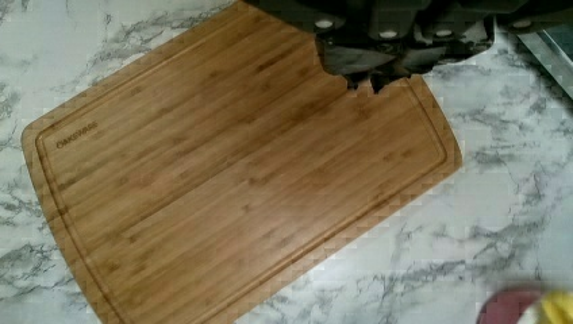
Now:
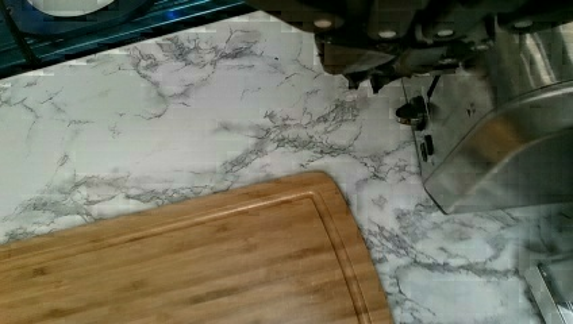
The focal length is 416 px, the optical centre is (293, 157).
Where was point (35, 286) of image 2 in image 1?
[136, 103]
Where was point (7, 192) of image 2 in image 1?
[72, 56]
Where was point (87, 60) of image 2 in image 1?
out of view
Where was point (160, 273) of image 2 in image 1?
[226, 63]
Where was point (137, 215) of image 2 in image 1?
[190, 32]
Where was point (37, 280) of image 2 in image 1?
[135, 98]
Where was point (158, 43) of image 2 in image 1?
out of view
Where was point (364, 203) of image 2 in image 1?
out of view
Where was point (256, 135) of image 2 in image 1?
out of view
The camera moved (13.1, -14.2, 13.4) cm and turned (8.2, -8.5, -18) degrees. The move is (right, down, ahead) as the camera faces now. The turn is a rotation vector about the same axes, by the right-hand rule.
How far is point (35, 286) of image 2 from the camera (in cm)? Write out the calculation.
Match in image 1: (136, 103)
Lens distortion: small
With the camera's turn undone = (136, 103) rotated by (-8.2, 8.5, 18) degrees = (218, 129)
Parallax in x = 218 - 35 = 183 px
Pixels from centre = 218 - 293 = -75 px
Depth = (focal length * move right - pixels from centre * move ahead) / parallax = (416 * 13.1 - (-75) * 13.4) / 183 = (5449.6 - (-1005)) / 183 = 6454.6 / 183 = 35.3 cm
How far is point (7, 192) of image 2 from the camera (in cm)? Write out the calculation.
Match in image 1: (72, 56)
Lens distortion: small
With the camera's turn undone = (72, 56) rotated by (-8.2, 8.5, 18) degrees = (179, 72)
Parallax in x = 179 - 7 = 172 px
Pixels from centre = 179 - 293 = -114 px
Depth = (focal length * move right - pixels from centre * move ahead) / parallax = (416 * 13.1 - (-114) * 13.4) / 172 = (5449.6 - (-1527.6)) / 172 = 6977.2 / 172 = 40.6 cm
